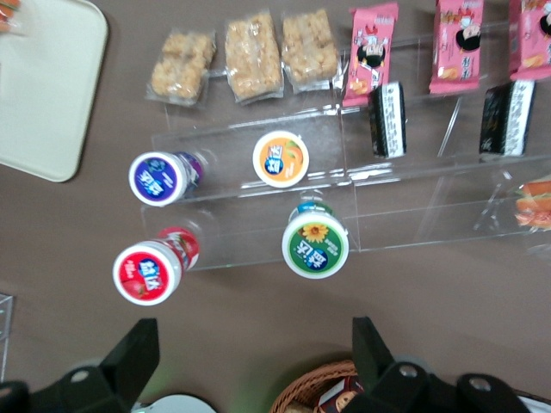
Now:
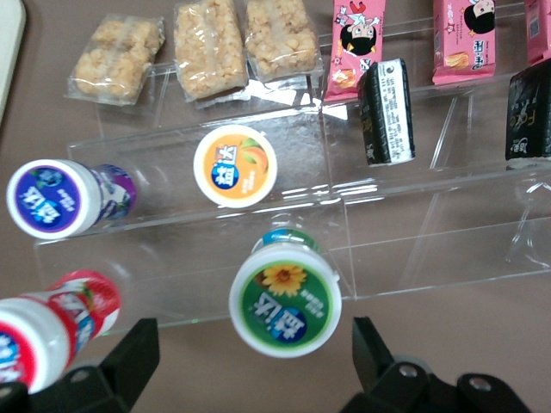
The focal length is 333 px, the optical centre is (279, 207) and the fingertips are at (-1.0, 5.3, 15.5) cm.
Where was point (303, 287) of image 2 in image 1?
[326, 237]
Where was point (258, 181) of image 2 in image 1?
[296, 169]
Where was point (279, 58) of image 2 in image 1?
[309, 70]
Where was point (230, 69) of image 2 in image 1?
[270, 78]
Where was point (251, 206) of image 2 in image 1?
[291, 186]
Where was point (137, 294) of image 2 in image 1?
[210, 244]
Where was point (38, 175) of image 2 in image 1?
[150, 163]
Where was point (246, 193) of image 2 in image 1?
[288, 177]
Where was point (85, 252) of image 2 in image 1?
[175, 214]
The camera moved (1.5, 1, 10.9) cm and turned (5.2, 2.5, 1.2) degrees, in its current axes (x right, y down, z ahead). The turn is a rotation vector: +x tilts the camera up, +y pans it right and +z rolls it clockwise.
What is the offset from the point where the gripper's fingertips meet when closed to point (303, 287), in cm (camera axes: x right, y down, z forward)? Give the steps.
Match in image 1: (326, 237)
Lens distortion: small
With the camera's turn undone = (326, 237) rotated by (-5.2, -2.5, -1.2) degrees = (313, 267)
Shift in y = 267 − 287 = -20 px
Pixels from centre = 267 − 207 = 60 px
Depth = (focal length × move down − pixels from centre × move ahead) / shift = (333 × 1 − 60 × 10.9) / (-20) = (333 − 654) / (-20) = -321 / (-20) = 16.1 cm
Right of the camera = (x − centre x) × depth / focal length = (303 − 279) × 16.1 / 333 = 1.2 cm
Down from the camera = (y − centre y) × depth / focal length = (287 − 207) × 16.1 / 333 = 3.9 cm
From the fingertips = (right, down, depth) − fingertips = (1.2, 3.9, 16.1) − (-1.0, 5.3, 15.5) = (2.2, -1.4, 0.6) cm
Between the fingers? maybe
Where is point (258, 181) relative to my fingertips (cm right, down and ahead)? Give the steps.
Match in image 1: (296, 169)
Lens distortion: small
With the camera's turn undone = (296, 169) rotated by (-5.2, -2.5, -1.2) degrees = (281, 199)
Shift in x = 281 − 258 = 23 px
Pixels from centre = 281 − 279 = 2 px
Depth = (focal length × move right − pixels from centre × move ahead) / shift = (333 × 1.5 − 2 × 10.9) / 23 = (499.5 − 21.8) / 23 = 477.7 / 23 = 20.8 cm
Right of the camera = (x − centre x) × depth / focal length = (258 − 279) × 20.8 / 333 = -1.3 cm
Down from the camera = (y − centre y) × depth / focal length = (181 − 207) × 20.8 / 333 = -1.6 cm
From the fingertips = (right, down, depth) − fingertips = (-1.3, -1.6, 20.8) − (-1.0, 5.3, 15.5) = (-0.3, -6.9, 5.3) cm
Between the fingers? no
